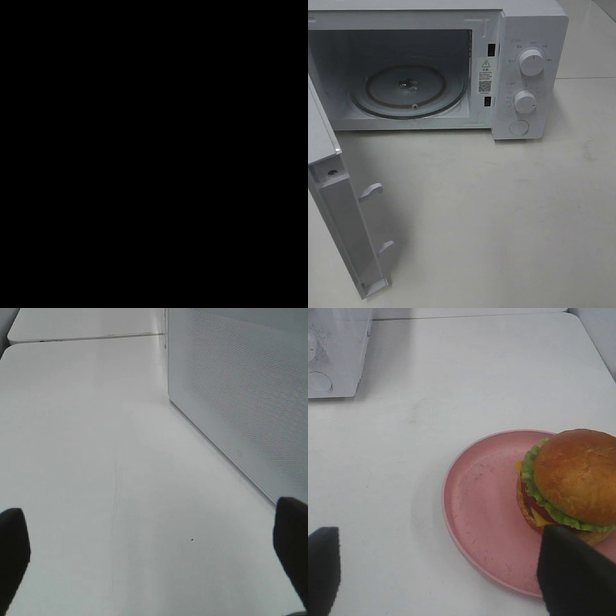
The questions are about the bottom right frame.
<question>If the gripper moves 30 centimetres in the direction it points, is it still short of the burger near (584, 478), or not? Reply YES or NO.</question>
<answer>NO.</answer>
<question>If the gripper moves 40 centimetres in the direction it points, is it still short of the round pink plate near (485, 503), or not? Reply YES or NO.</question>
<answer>NO.</answer>
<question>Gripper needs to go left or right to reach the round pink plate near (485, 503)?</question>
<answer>Right.</answer>
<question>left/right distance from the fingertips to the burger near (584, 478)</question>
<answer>5 inches to the right.</answer>
